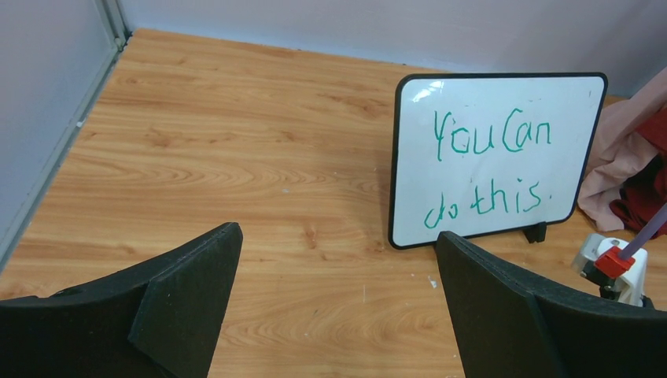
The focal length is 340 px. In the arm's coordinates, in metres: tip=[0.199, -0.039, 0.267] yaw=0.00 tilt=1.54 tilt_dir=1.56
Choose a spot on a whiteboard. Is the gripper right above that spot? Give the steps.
Whiteboard: at (494, 130)
Going straight down, the gripper lands at: (294, 362)
Offset right in the image: about 0.206 m
Offset up in the image: about 0.235 m
Image right, in the arm's axes = (cos(yaw), sin(yaw)) = (cos(0.00), sin(0.00)) = (1.000, 0.000)
Image up, in the arm's axes = (-sin(yaw), cos(yaw)) = (0.000, 1.000)
Move = offset right * image right + offset up * image up = 0.206 * (1.000, 0.000) + 0.235 * (0.000, 1.000) = (0.206, 0.235) m
Target = tip + move = (0.199, -0.039) + (0.206, 0.235) = (0.405, 0.196) m
Length of the move = sqrt(0.206^2 + 0.235^2) = 0.313 m
Lined up (within 0.02 m)? 0.313 >= 0.02, so no
